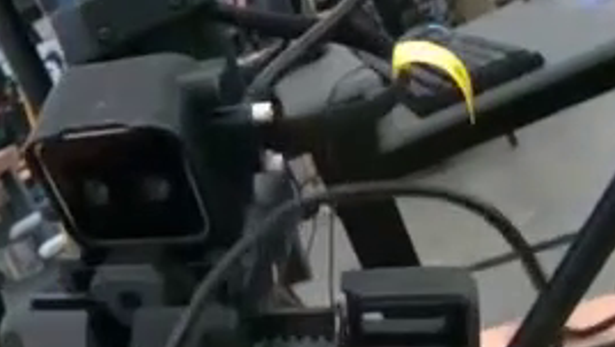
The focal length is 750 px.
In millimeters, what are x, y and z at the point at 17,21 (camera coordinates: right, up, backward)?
(-411, 218, -1022)

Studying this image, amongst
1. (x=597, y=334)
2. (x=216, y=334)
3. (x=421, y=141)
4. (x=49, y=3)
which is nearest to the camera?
(x=216, y=334)

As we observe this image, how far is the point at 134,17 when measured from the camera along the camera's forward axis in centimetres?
24.4

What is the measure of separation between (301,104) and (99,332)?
831 millimetres

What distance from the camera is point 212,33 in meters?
0.249

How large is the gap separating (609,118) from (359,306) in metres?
3.612

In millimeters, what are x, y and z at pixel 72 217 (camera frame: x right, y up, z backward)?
(-68, -12, -207)

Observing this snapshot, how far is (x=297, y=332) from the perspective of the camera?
0.704 ft

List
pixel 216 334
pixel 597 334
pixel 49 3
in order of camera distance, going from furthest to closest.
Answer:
pixel 49 3, pixel 597 334, pixel 216 334

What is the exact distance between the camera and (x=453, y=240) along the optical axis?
2.952 meters

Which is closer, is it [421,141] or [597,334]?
[597,334]

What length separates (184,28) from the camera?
246mm

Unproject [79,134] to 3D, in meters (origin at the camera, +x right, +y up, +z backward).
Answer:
(-0.062, 0.011, -0.197)

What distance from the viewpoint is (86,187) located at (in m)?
0.202

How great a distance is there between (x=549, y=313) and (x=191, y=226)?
0.468m

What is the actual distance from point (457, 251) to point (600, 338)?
216.4 cm

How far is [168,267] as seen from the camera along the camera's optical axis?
207mm

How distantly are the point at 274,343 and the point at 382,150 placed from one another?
82.8 centimetres

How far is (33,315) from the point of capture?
19.8 cm

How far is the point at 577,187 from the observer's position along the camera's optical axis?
299.4 centimetres

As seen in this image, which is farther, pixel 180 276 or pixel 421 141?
pixel 421 141

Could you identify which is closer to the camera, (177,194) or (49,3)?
(177,194)

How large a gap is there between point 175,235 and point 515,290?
7.749ft
